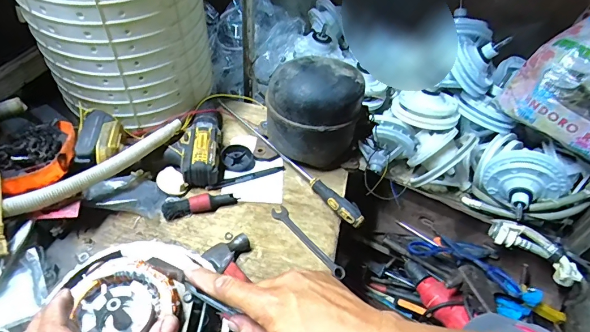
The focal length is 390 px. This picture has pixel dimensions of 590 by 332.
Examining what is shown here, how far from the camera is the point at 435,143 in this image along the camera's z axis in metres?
0.86

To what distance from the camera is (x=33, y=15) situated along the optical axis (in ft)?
1.85

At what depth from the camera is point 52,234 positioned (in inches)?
22.14

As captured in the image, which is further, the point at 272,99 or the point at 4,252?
the point at 272,99

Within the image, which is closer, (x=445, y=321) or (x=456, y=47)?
(x=445, y=321)

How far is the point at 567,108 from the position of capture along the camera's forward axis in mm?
722

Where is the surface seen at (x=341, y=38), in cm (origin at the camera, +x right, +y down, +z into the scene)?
(12.1, -33.4, 102.2)

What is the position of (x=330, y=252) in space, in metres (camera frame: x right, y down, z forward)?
(0.054, 0.132, 0.592)

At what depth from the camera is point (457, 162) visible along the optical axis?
31.70 inches

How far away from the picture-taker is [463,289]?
2.372 feet

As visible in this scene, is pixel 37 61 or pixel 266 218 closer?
pixel 266 218

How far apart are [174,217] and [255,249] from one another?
13.8 cm

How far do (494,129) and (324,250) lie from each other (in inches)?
19.92

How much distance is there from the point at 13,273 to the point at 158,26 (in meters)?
0.39

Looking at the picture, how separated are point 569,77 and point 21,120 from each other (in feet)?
3.15

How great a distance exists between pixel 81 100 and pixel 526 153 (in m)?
0.82

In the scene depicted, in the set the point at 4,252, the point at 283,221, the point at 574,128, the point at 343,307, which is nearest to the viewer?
the point at 343,307

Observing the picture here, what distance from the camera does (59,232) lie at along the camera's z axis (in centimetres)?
56.8

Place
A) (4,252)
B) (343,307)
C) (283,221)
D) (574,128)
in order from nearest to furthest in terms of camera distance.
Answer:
(343,307) → (4,252) → (283,221) → (574,128)

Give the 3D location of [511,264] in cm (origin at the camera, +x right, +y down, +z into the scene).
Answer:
(44.1, 20.1, 79.6)

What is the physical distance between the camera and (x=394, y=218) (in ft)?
2.90

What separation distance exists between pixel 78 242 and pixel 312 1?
3.058 feet

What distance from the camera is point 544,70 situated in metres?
0.73
